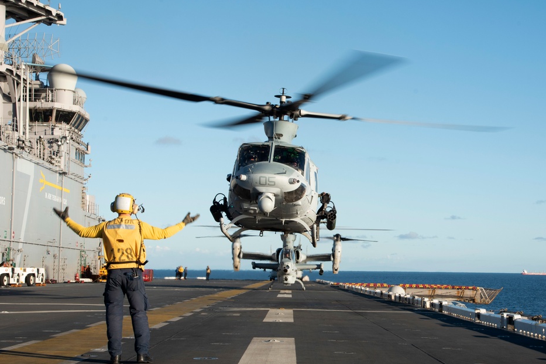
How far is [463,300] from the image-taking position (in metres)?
75.1

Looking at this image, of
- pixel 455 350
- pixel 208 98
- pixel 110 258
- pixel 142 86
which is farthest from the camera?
pixel 208 98

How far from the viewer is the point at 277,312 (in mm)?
20426

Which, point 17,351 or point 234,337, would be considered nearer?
point 17,351

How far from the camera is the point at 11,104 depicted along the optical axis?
5563cm

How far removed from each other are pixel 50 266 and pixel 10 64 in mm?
18962

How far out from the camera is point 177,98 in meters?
16.8

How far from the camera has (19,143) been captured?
46.9 m

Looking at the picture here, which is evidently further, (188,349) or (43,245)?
(43,245)

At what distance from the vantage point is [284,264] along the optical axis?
148 feet

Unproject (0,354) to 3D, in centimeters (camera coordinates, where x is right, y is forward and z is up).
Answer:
(-425, 958, -270)

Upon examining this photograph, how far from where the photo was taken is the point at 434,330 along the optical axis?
1514 cm

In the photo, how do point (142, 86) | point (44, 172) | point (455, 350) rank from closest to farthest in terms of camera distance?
point (455, 350)
point (142, 86)
point (44, 172)

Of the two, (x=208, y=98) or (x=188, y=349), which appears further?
(x=208, y=98)

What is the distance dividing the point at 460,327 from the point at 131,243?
10.6 metres

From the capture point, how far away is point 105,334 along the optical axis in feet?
41.6

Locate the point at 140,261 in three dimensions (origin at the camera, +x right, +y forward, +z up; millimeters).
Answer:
(-1991, 9237, -1198)

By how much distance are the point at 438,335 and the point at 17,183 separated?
4047cm

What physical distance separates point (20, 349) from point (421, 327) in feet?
32.5

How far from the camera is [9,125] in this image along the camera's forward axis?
52113 millimetres

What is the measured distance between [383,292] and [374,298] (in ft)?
5.18

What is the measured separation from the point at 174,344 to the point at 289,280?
33.9 meters

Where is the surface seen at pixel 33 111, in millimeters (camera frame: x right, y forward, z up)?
(-23347, 59724, 6908)
